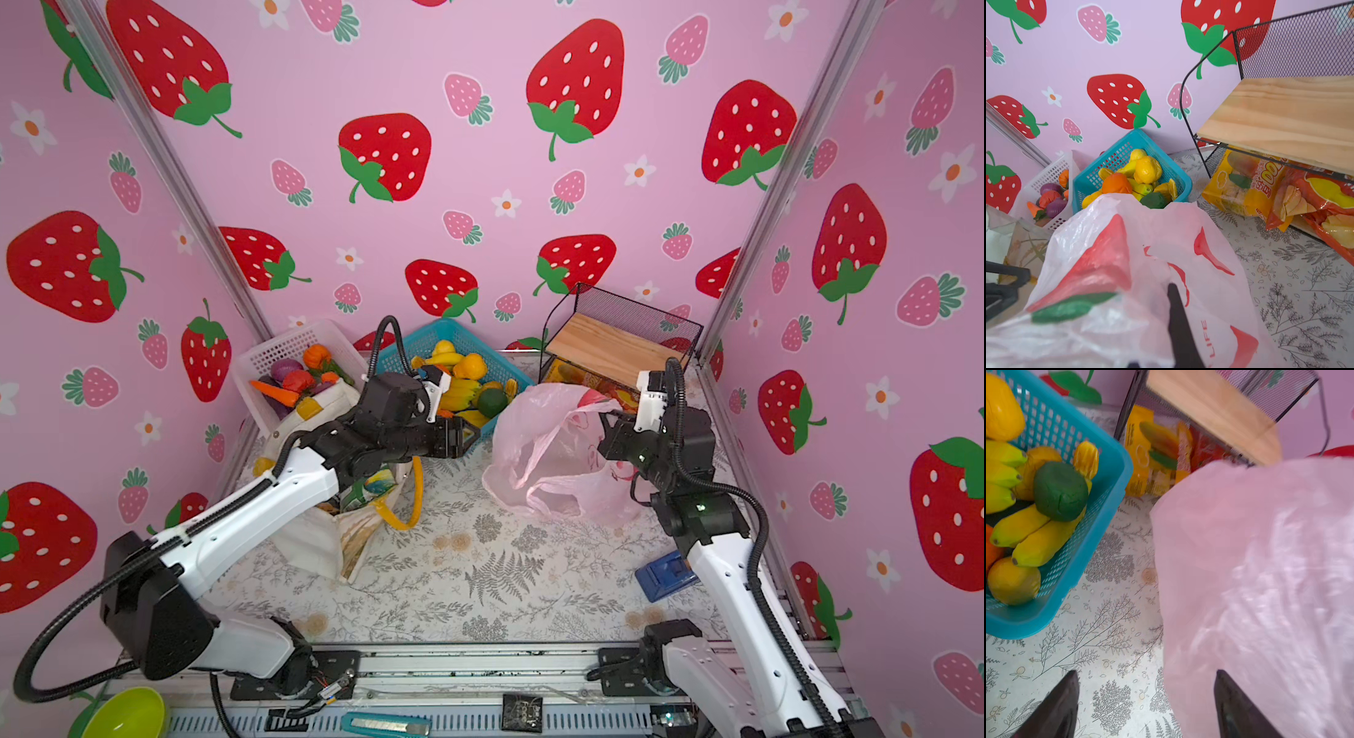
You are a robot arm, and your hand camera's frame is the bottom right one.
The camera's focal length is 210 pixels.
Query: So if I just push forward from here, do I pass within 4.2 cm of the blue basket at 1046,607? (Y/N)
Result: N
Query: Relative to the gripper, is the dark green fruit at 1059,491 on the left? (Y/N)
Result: Y
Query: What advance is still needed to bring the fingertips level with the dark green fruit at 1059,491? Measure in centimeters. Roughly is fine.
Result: 19
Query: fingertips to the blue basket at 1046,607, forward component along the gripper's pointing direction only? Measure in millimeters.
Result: 95
